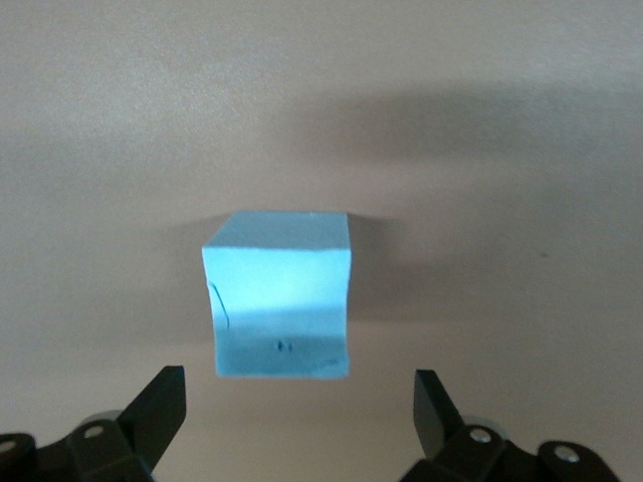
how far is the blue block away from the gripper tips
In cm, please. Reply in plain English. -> 4.6 cm, roughly.
